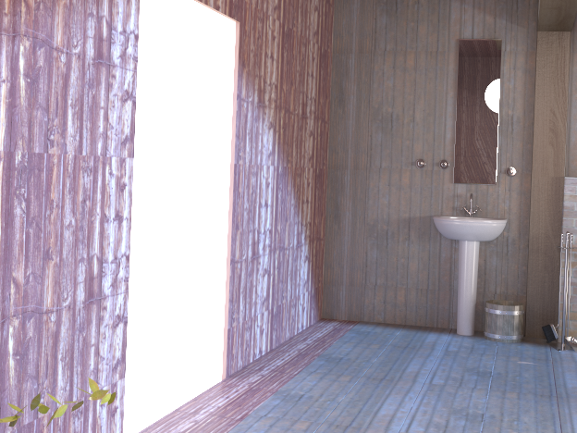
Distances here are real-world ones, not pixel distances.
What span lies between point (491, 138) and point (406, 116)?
73 cm

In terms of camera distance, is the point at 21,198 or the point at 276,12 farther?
the point at 276,12

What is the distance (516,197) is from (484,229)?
54 cm

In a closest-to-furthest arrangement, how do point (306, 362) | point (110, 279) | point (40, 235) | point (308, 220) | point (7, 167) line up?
point (7, 167)
point (40, 235)
point (110, 279)
point (306, 362)
point (308, 220)

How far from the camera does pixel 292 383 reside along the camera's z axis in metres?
4.93

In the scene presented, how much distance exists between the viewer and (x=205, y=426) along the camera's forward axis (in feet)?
13.4

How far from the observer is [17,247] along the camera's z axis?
2.99m

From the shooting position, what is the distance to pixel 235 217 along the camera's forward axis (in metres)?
5.03

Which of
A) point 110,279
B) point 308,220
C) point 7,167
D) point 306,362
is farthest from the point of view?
point 308,220

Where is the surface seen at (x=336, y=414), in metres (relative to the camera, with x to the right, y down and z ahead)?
(0.25, 1.03, 4.32)

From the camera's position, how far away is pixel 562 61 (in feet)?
21.0

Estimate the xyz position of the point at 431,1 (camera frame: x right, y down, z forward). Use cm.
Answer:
(120, -181, 676)

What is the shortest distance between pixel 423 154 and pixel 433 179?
234 mm

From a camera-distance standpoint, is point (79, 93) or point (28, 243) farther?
point (79, 93)

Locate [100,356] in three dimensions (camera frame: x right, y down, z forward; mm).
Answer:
(-804, 598, 3593)

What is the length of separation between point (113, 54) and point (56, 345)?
1.24 metres

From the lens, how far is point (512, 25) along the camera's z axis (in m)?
6.58

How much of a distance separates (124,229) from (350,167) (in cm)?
357

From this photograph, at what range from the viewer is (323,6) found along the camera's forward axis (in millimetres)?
6668

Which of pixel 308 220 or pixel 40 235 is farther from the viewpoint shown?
pixel 308 220

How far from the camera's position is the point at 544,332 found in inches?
257

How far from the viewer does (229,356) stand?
508cm

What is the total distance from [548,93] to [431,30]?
3.65 ft
